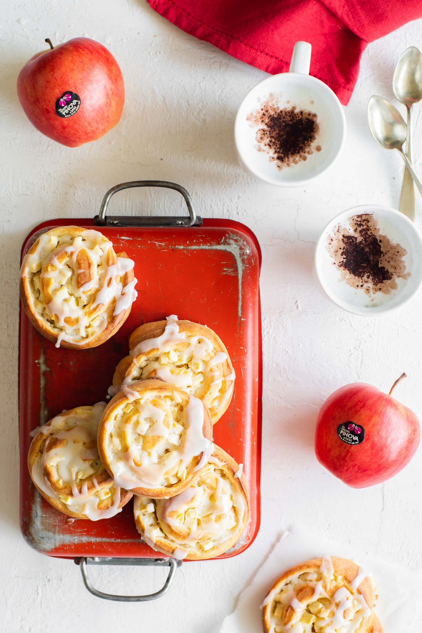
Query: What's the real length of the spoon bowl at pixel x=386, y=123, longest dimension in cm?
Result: 4.6 cm
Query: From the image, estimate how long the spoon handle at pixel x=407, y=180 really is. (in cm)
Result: 8.5 cm
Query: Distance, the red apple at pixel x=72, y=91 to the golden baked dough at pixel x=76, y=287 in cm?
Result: 13.9 cm
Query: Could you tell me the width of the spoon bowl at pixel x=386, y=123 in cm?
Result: 2.6 cm
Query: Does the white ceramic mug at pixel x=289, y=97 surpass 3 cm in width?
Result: yes
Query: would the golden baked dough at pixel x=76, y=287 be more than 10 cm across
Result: no
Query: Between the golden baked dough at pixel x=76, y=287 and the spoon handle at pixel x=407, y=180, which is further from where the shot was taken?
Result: the spoon handle
